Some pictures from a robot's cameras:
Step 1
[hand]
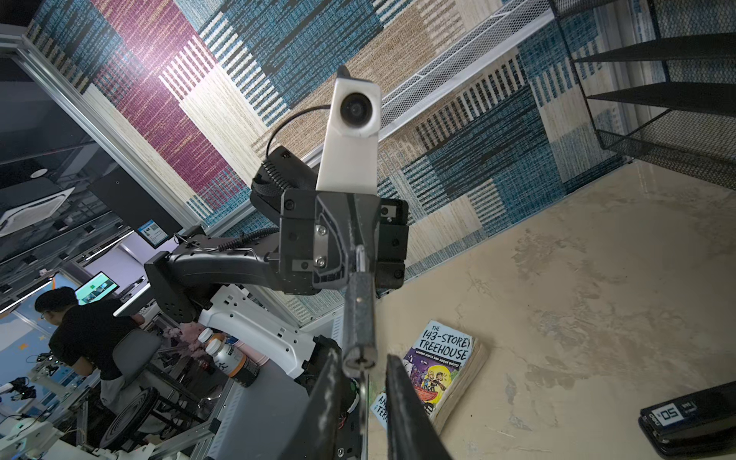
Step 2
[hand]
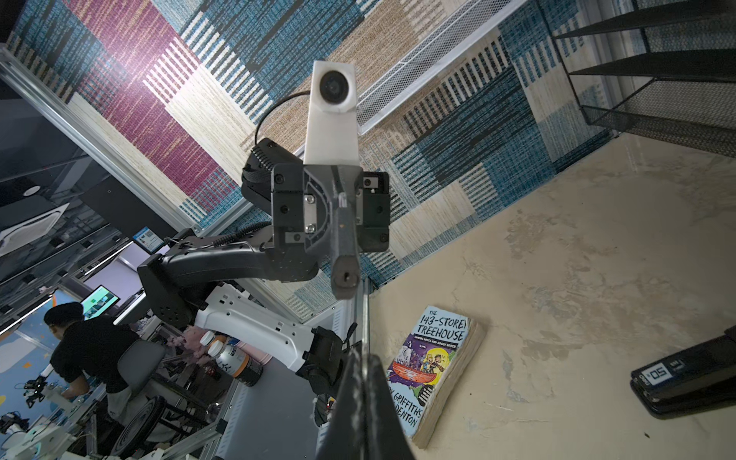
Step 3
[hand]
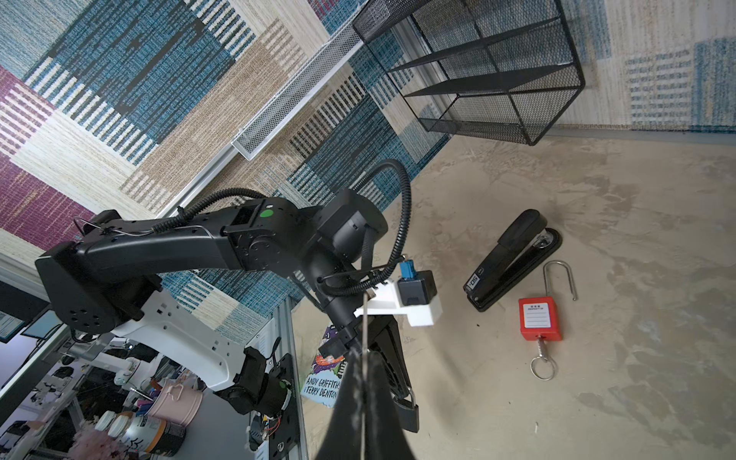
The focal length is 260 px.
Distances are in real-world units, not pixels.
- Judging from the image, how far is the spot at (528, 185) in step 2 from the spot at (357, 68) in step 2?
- 0.509 m
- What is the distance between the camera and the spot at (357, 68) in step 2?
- 0.562 m
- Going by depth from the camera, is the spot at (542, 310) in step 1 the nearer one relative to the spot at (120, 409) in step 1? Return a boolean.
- True
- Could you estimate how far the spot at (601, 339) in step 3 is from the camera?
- 0.284 m
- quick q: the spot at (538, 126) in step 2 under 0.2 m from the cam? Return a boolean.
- False
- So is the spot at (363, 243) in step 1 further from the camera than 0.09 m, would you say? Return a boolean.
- True
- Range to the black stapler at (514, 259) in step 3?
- 0.372 m
